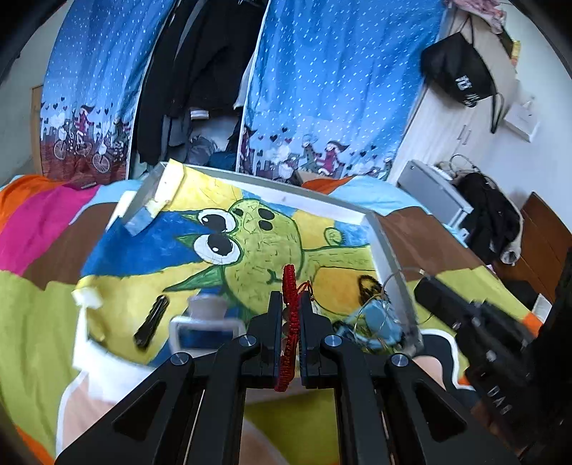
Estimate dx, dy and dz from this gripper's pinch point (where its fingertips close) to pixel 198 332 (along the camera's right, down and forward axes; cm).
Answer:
(-6.8, 3.6, 1.8)

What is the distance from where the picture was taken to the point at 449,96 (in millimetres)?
648

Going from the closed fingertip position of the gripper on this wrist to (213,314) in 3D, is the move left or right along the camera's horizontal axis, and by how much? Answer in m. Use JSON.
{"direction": "left", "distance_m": 0.056}

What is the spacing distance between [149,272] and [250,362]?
17.3cm

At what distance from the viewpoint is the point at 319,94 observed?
2.145 feet

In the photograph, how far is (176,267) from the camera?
0.208 metres

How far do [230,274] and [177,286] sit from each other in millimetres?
58

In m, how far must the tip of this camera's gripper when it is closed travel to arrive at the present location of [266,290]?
0.105

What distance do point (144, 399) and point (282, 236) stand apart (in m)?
0.257

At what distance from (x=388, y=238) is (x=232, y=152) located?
842mm

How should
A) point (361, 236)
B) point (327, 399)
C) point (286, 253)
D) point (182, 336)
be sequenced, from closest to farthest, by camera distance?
1. point (182, 336)
2. point (327, 399)
3. point (286, 253)
4. point (361, 236)

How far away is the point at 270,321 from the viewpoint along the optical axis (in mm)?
92

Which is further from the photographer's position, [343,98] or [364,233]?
[343,98]

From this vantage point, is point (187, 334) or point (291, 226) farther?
point (291, 226)

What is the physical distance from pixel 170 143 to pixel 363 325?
91.6cm

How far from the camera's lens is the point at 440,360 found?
24.9 centimetres

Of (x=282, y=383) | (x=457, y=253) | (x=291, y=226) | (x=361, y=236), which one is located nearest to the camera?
(x=282, y=383)

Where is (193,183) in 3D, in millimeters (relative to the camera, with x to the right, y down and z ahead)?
(-127, -78, 272)

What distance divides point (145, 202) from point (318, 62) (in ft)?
2.391

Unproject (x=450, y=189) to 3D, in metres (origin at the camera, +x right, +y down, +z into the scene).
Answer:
(0.661, -0.208, 0.690)

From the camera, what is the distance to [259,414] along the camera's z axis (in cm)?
15.1

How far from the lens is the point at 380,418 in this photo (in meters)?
0.043

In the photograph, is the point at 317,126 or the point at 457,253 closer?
the point at 457,253

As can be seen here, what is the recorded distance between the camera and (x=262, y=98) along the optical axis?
2.021 feet

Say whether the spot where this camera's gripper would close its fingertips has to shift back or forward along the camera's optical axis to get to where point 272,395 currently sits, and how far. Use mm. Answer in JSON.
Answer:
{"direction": "forward", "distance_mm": 33}

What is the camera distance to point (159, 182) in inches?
9.64

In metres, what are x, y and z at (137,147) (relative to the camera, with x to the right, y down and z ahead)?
(-0.589, -0.369, 0.659)
